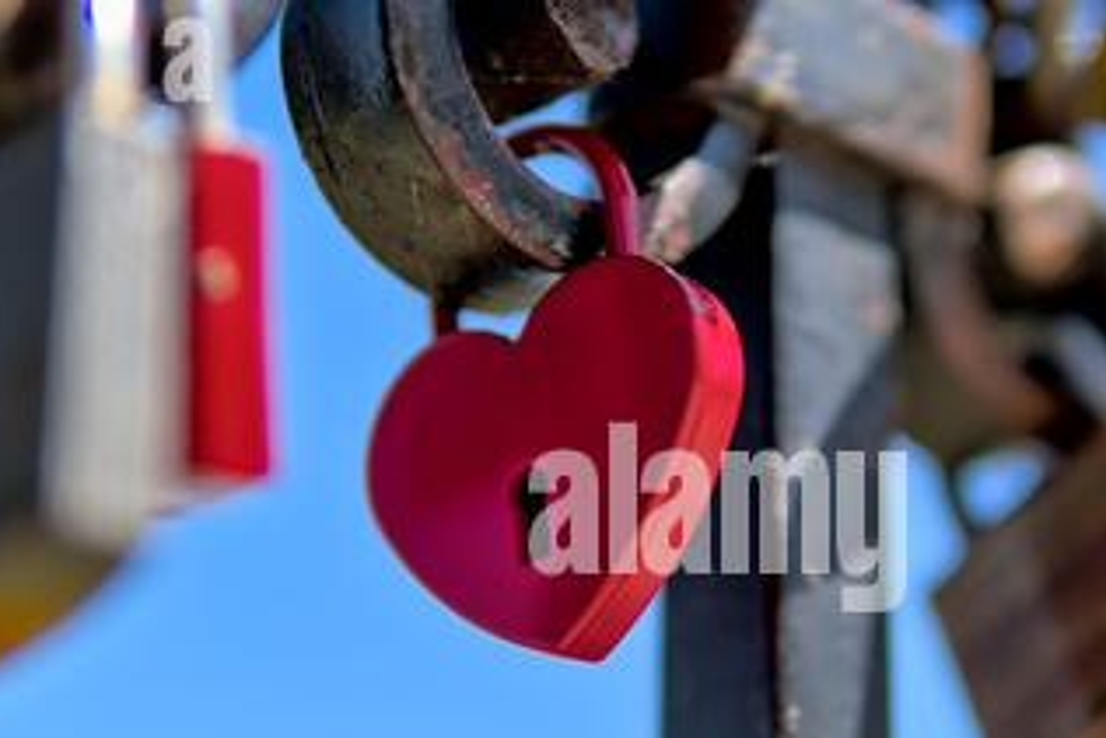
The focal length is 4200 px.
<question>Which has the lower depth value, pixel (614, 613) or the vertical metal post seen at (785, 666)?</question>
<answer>Closer: pixel (614, 613)</answer>
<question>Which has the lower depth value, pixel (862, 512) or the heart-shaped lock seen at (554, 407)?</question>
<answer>Closer: the heart-shaped lock seen at (554, 407)</answer>
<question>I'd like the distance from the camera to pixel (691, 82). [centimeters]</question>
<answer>I'd estimate 45.2cm.</answer>
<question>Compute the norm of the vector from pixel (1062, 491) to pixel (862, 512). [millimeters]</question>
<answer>Roughly 102mm in a straight line.</answer>
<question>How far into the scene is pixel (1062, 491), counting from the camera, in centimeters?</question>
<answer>It's about 55.6cm away.</answer>
